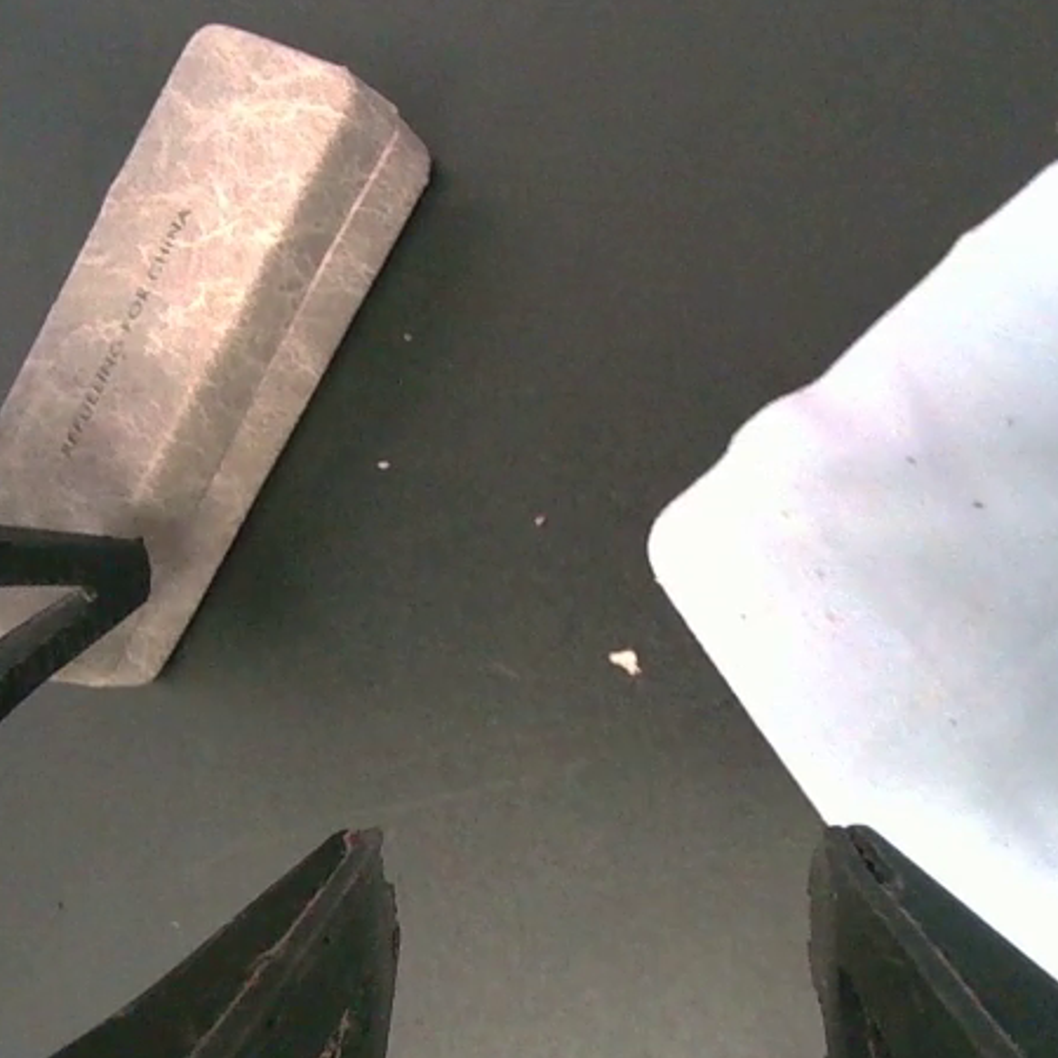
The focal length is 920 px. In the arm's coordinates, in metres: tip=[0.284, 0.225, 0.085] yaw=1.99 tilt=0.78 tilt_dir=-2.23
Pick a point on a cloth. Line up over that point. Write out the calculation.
Cloth: pixel (1005, 577)
Going straight down, the gripper lands at: (791, 827)
Gap right in the image ≈ 0.039 m
Gap up in the image ≈ 0.042 m
Image right, in the arm's axes = (cos(yaw), sin(yaw)) = (cos(1.99), sin(1.99)) = (-0.407, 0.913)
Image up, in the arm's axes = (-sin(yaw), cos(yaw)) = (-0.913, -0.407)
Move = gap right × image right + gap up × image up = 0.039 × (-0.407, 0.913) + 0.042 × (-0.913, -0.407) = (-0.054, 0.019) m
Goal = tip + move = (0.284, 0.225) + (-0.054, 0.019) = (0.230, 0.244) m
Length of the move = √((-0.054)² + 0.019²) = 0.057 m
Already lined up (within 0.02 m)? 0.057 ≥ 0.02, so no
